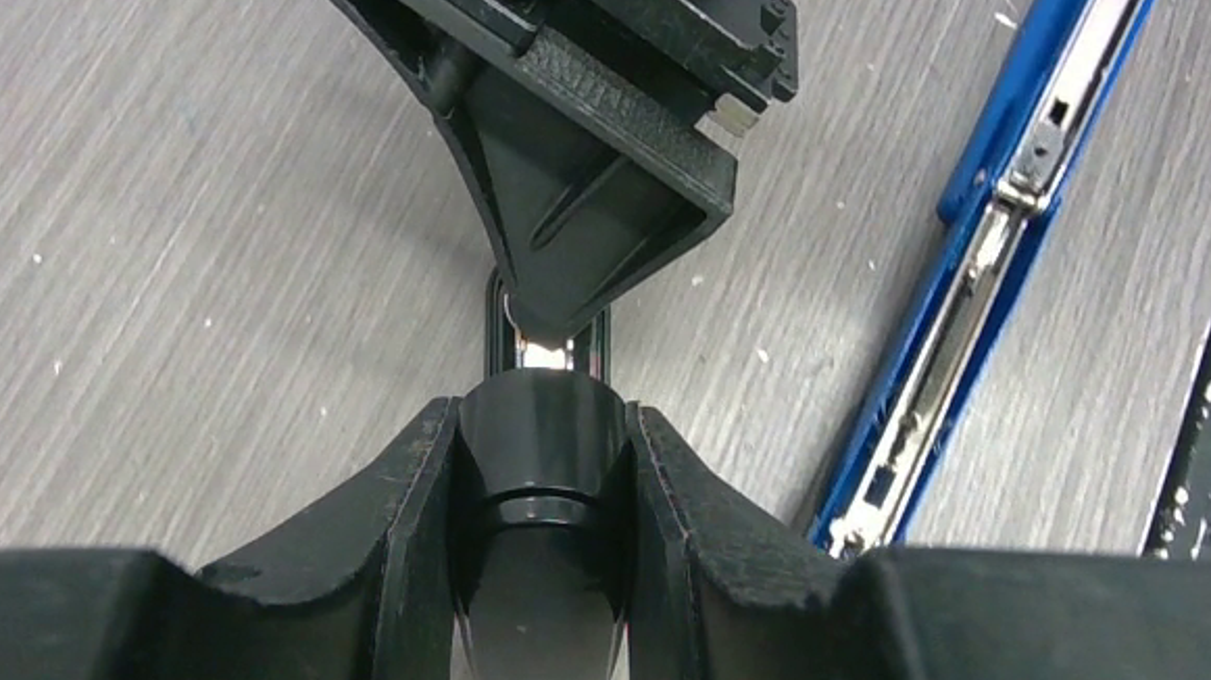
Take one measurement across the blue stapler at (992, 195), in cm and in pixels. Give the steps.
Real size ≈ 3.5 cm
Edge pixels: (953, 177), (1049, 222)
Apparent size = √((1049 - 953)² + (222 - 177)²) = 106 px
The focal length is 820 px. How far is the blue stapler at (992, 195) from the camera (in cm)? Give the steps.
Depth = focal length × real size / apparent size = 820 × 3.5 / 106 = 27.1 cm
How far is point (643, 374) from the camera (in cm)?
27.0
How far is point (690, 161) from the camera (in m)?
0.16
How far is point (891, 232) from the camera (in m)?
0.28
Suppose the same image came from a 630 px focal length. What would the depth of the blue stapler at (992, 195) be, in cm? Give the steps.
Depth = focal length × real size / apparent size = 630 × 3.5 / 106 = 20.8 cm
